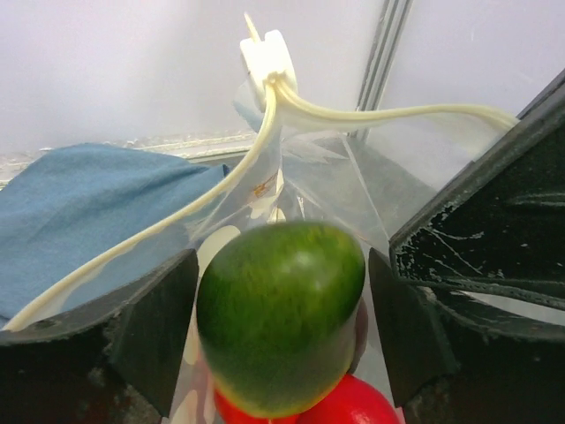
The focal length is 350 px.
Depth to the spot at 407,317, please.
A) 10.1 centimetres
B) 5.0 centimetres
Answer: A)
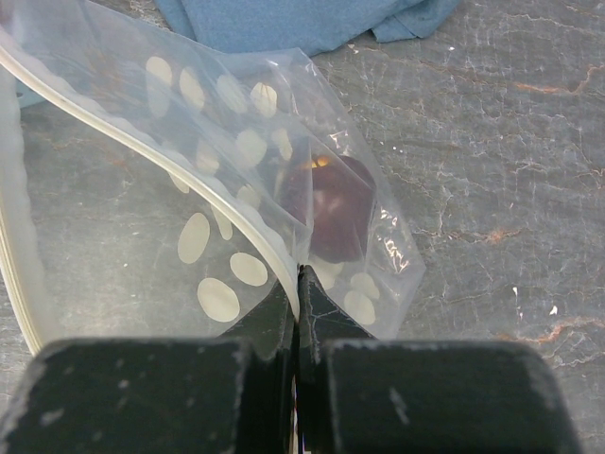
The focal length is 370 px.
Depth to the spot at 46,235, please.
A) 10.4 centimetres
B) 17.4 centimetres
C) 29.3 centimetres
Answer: C)
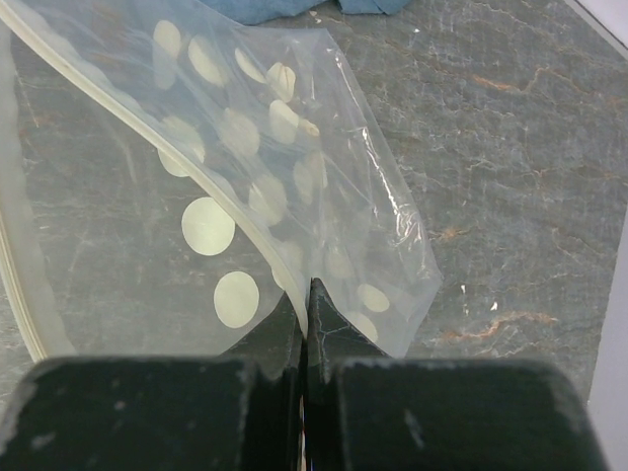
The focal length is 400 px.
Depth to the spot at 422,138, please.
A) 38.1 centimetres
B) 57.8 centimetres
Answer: A)
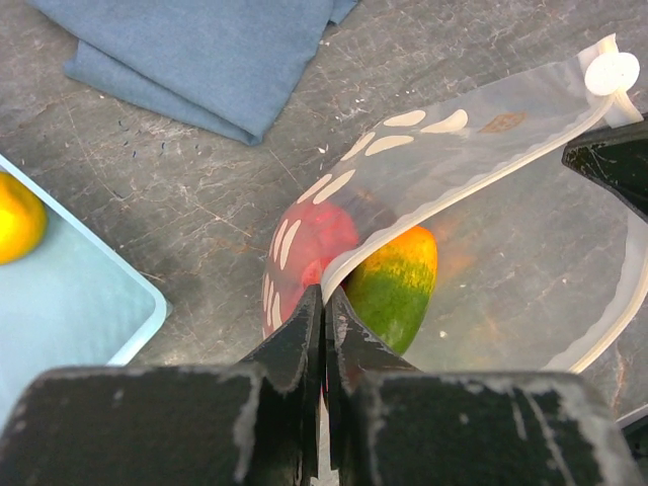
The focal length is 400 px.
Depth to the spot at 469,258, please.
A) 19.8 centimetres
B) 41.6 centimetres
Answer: B)
